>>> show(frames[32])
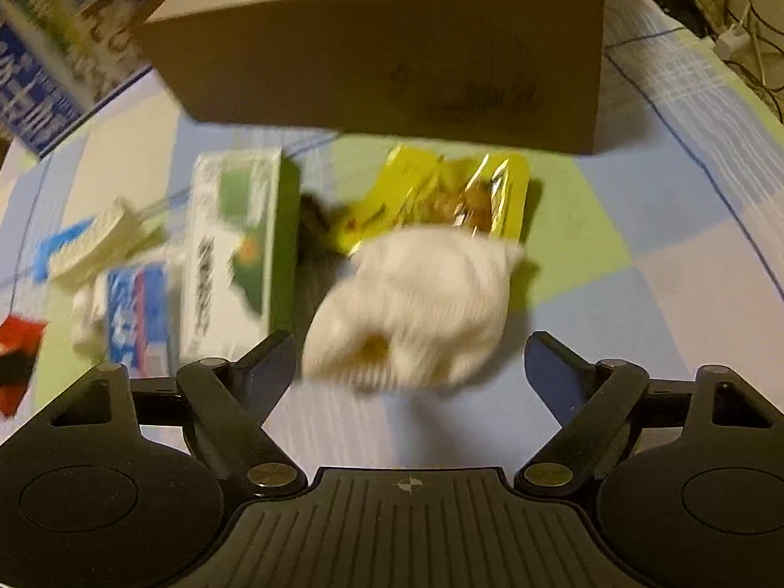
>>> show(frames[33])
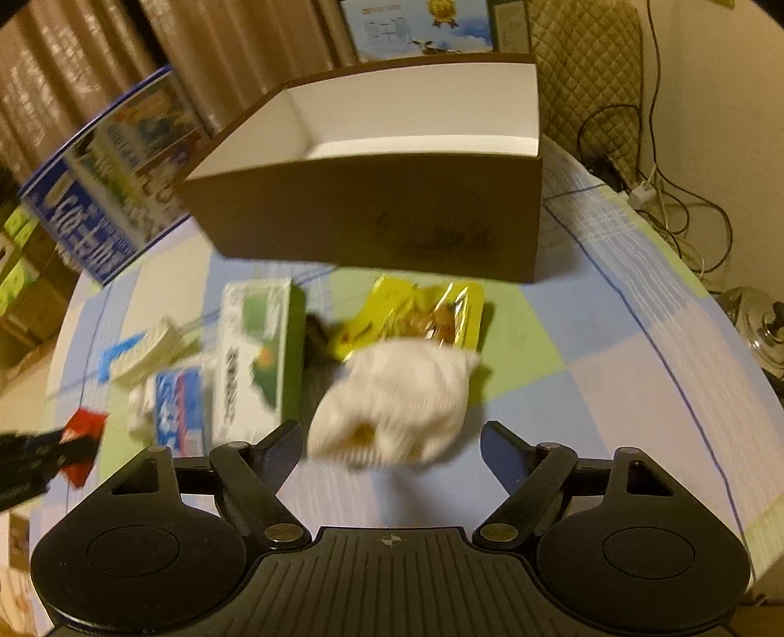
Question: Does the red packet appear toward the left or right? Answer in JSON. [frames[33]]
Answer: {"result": "left"}

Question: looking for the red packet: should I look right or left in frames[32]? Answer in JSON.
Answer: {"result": "left"}

